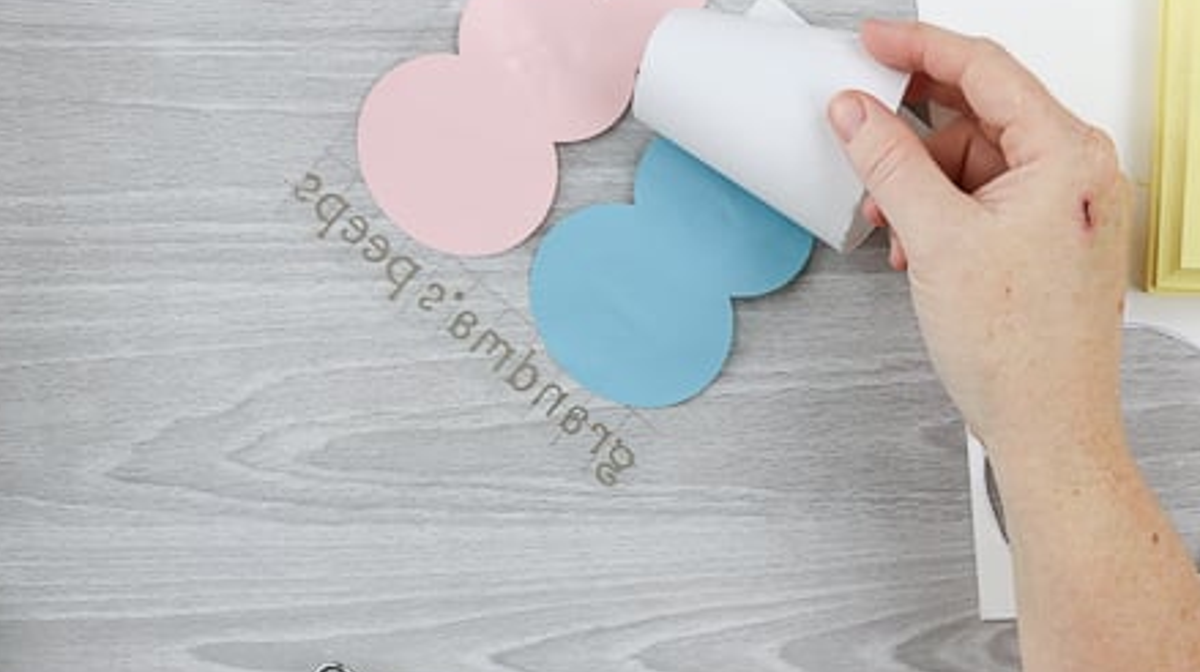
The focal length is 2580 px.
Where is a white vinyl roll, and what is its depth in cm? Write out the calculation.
Location: (764, 110)
Edge pixels: (654, 31), (870, 230)
Span in the image = √((870 - 654)² + (230 - 31)²) = 294 px
Actual span ≈ 8.3 cm
Distance = focal length × actual span / span in the image = 2580 × 8.3 / 294 = 72.8 cm
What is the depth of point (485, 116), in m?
0.758
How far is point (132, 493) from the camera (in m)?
0.753
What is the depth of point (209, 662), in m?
0.750
